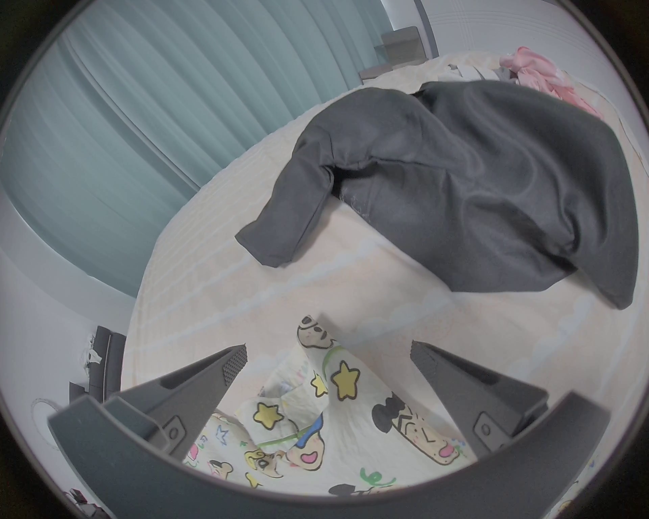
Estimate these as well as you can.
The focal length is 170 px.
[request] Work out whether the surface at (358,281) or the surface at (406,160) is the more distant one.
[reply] the surface at (358,281)
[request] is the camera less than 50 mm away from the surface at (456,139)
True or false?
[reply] false
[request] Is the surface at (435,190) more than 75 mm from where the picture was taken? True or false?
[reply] true
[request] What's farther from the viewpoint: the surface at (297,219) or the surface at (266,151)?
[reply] the surface at (266,151)
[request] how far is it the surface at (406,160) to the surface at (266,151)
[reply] 579 mm
